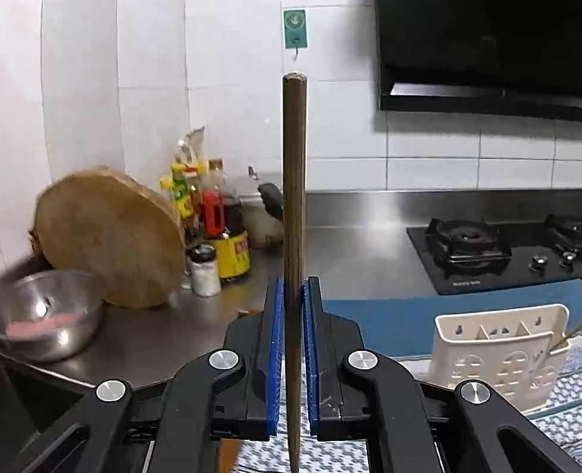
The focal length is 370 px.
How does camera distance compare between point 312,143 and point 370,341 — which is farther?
point 312,143

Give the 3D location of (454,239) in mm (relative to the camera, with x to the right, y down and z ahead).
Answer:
(442, 17, 922)

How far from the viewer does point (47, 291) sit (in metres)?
0.68

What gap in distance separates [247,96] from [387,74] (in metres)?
0.45

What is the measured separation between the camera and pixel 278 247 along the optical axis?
105.2 cm

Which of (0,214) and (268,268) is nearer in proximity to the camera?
(0,214)

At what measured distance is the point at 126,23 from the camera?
69.0 cm

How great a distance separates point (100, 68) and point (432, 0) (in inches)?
36.70

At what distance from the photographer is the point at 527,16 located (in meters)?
0.82

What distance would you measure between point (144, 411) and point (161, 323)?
0.69 metres

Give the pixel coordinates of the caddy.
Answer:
[498, 346]

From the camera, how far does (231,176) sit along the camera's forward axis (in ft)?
3.96

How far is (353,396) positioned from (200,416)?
0.107 feet

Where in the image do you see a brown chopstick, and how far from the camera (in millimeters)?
(294, 192), 100 millimeters

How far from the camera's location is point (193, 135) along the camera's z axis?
1.07 meters

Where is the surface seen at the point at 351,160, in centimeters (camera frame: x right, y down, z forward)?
(19.6, -24.1, 114.8)

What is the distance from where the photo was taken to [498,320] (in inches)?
16.34

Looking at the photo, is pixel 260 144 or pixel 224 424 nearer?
pixel 224 424

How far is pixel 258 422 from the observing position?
0.07 m
